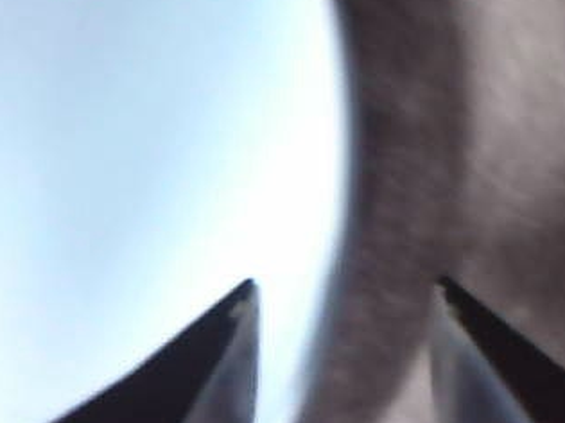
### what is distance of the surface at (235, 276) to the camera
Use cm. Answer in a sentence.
The camera is separated from the surface at (235, 276) by 16.0 cm.

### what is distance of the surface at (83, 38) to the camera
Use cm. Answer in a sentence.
The camera is separated from the surface at (83, 38) by 18.6 cm.

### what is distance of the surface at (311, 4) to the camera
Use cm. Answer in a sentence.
The camera is separated from the surface at (311, 4) by 14.7 cm.

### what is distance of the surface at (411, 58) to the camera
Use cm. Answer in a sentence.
The camera is separated from the surface at (411, 58) by 14.9 cm.

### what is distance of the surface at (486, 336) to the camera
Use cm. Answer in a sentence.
The camera is separated from the surface at (486, 336) by 10.8 cm.

